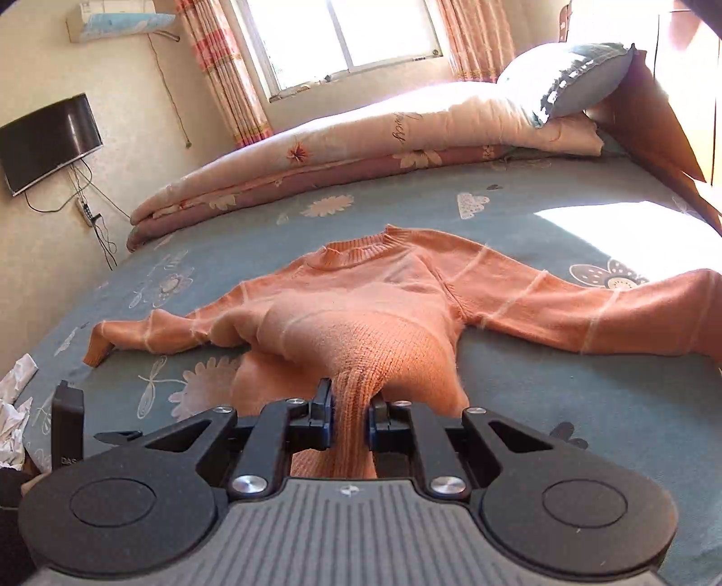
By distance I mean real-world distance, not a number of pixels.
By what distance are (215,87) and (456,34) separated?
1.881 m

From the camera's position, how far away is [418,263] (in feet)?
1.527

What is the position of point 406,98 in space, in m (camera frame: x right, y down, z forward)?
(0.185, -0.685, 0.921)

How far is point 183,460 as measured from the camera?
6.1 cm

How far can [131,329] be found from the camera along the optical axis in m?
0.576

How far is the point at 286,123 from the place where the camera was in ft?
7.838

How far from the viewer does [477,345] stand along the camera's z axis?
0.354m

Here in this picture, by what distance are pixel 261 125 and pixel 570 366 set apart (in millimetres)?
2718

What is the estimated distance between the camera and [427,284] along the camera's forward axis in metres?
0.407

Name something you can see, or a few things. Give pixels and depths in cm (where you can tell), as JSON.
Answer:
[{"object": "wall screen", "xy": [50, 140]}, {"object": "pillow", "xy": [569, 81], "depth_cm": 56.2}, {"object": "orange knit sweater", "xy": [370, 307]}, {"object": "folded flowered quilt", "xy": [361, 144], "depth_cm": 89.5}]

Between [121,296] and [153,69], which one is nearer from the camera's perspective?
[121,296]

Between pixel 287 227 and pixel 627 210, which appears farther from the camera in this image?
pixel 287 227

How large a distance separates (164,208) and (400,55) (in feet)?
6.455

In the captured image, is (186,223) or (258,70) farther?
(258,70)

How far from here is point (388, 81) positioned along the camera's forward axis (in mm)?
2021

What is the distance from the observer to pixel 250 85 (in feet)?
7.099

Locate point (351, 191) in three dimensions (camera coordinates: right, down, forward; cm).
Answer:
(0.8, -33.9, 91.8)

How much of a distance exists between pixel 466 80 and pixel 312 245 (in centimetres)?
192.3
